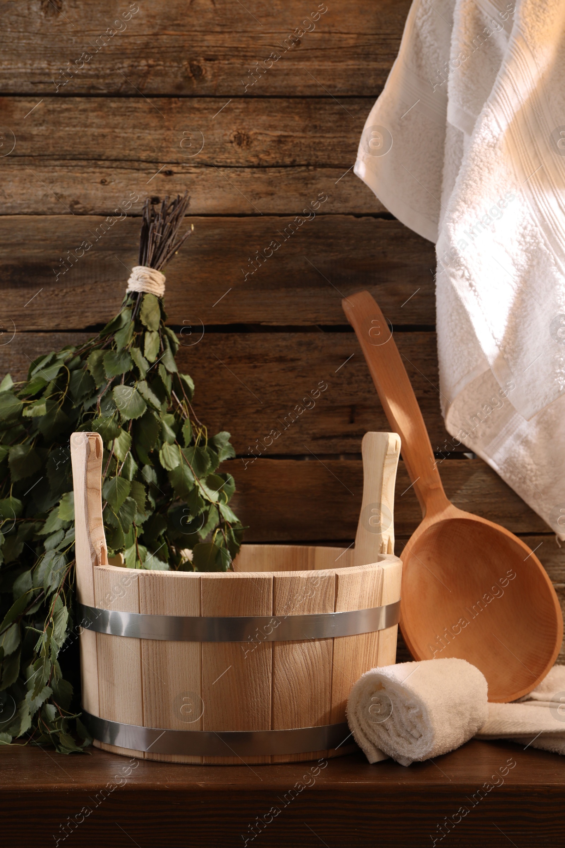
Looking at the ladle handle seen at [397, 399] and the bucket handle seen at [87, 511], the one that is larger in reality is the ladle handle.
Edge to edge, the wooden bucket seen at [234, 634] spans 26.7 centimetres.
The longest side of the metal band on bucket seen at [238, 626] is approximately 25.3 centimetres.
